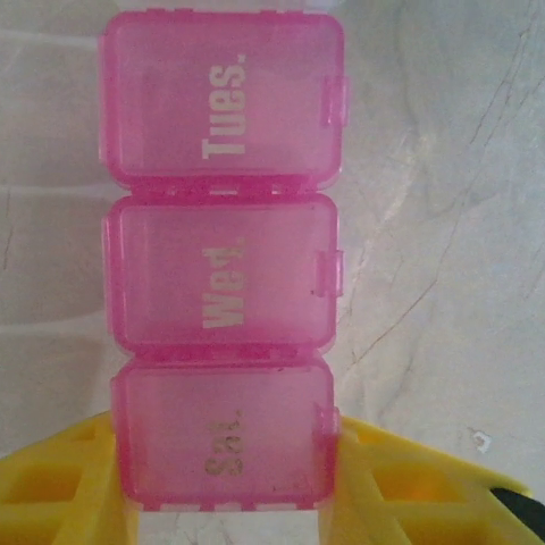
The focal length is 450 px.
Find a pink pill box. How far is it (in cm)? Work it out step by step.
Pixel: (224, 105)
Edge pixels: (106, 260), (341, 258)
Apparent size = √((341 − 106)² + (260 − 258)²) = 235 px
Physical size ≈ 4.1 cm
Depth = focal length × physical size / apparent size = 450 × 4.1 / 235 = 7.9 cm
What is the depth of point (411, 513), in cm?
6.1
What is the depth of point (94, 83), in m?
0.090
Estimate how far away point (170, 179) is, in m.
0.075
